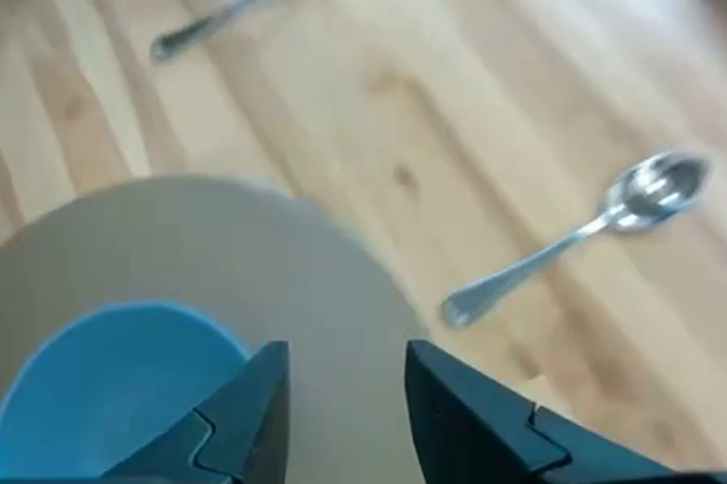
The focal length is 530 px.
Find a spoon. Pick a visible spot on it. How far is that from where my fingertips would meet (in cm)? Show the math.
Where the fingertips would meet: at (360, 370), depth ~ 10.9 cm
Spoon: at (588, 234), depth ~ 33.8 cm
Ahead = object depth - fingertip depth = 33.8 - 10.9 = 22.9 cm
Right of the fingertips ~ 16.8 cm
Down from the fingertips ~ -4.8 cm
Straight-line distance = sqrt(ahead**2 + right**2 + down**2) = sqrt(22.9**2 + 16.8**2 + (-4.8)**2) = 28.8 cm
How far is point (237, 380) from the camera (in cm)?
8.5
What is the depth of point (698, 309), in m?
0.317
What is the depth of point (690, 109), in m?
0.356
